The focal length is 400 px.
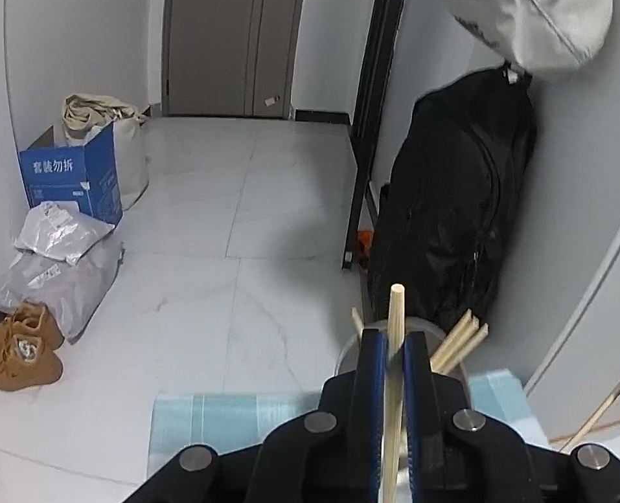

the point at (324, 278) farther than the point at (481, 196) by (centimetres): 80.3
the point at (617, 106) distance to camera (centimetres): 31.2
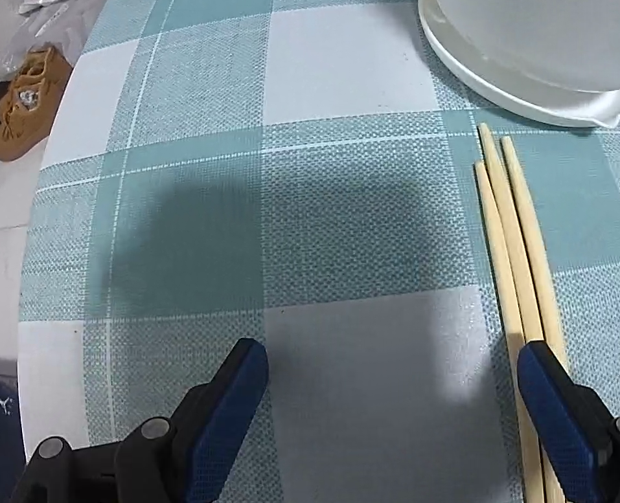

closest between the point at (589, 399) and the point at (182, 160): point at (589, 399)
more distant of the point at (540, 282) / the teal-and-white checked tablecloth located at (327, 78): teal-and-white checked tablecloth located at (327, 78)
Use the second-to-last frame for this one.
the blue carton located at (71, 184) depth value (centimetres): 111.8
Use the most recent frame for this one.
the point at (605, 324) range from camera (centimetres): 11.0
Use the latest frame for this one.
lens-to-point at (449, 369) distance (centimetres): 11.5
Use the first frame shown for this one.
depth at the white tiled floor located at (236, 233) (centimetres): 142.3
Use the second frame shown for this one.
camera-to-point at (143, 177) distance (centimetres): 15.0
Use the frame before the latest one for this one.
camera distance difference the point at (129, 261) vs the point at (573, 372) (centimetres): 77.3
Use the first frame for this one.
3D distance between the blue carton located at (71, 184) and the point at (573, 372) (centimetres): 138.6
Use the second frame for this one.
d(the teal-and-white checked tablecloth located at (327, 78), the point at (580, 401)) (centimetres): 14.8
